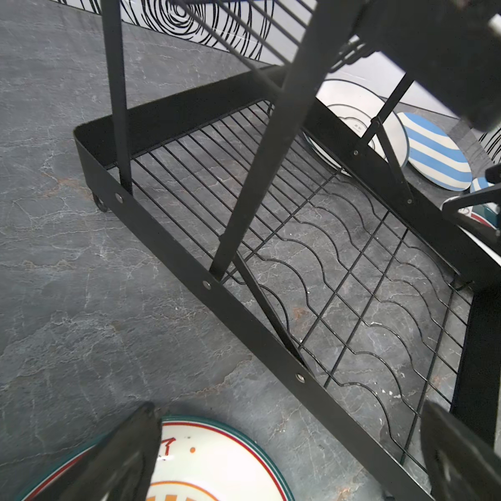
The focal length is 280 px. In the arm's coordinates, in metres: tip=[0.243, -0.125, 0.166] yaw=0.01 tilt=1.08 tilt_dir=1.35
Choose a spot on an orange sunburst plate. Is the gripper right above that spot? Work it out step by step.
Orange sunburst plate: pixel (205, 459)
Spot straight below the gripper: (216, 426)
Error right in the picture ≈ -0.004 m
Error up in the picture ≈ -0.019 m
Picture right, in the arm's axes = (cos(yaw), sin(yaw)) = (cos(0.01), sin(0.01)) = (1.000, 0.010)
Picture up, in the arm's axes = (-sin(yaw), cos(yaw)) = (-0.010, 1.000)
Move = error right × picture right + error up × picture up = -0.004 × (1.000, 0.010) + (-0.019) × (-0.010, 1.000) = (-0.004, -0.019) m
Goal = tip + move = (0.243, -0.125) + (-0.004, -0.019) = (0.239, -0.144) m
Length of the move = √((-0.004)² + (-0.019)²) = 0.019 m
Lined up (within 0.02 m)? 0.019 < 0.02, so yes
